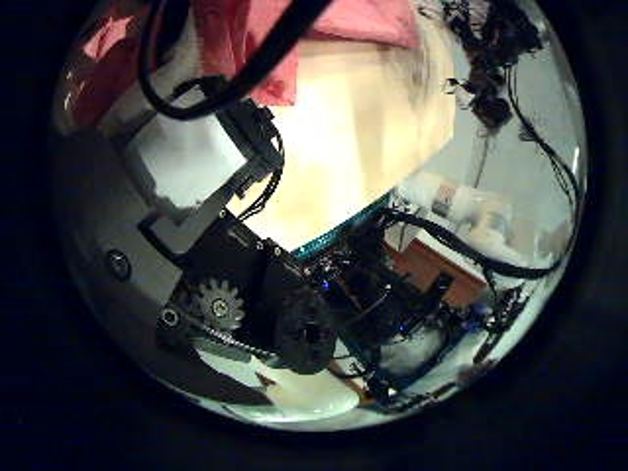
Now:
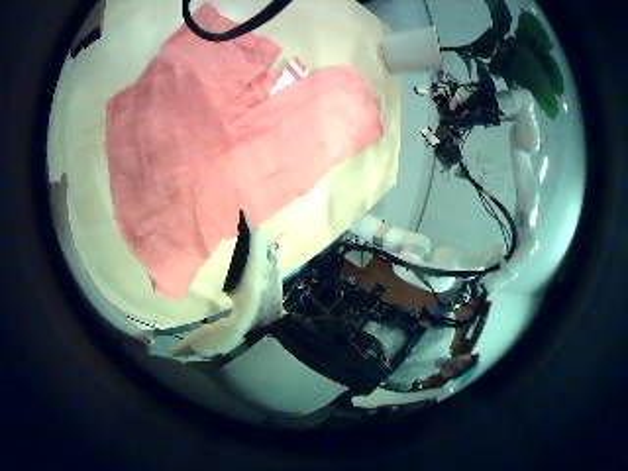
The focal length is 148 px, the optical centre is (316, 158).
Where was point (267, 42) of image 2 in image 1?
out of view
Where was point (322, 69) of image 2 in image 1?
out of view
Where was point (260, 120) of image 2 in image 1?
out of view
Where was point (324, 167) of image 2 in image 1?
[356, 33]
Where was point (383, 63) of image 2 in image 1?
out of view
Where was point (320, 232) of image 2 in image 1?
[357, 177]
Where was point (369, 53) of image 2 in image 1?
out of view
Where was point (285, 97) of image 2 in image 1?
out of view
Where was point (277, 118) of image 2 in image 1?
out of view
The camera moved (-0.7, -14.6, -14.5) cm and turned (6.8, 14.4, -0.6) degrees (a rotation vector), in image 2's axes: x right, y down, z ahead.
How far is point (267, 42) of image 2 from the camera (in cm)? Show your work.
Match in image 1: out of view, so can't triangulate
Depth by eye: about 17.9 cm
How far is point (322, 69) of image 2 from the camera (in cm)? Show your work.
Match in image 1: out of view, so can't triangulate
Depth by eye: about 27.4 cm
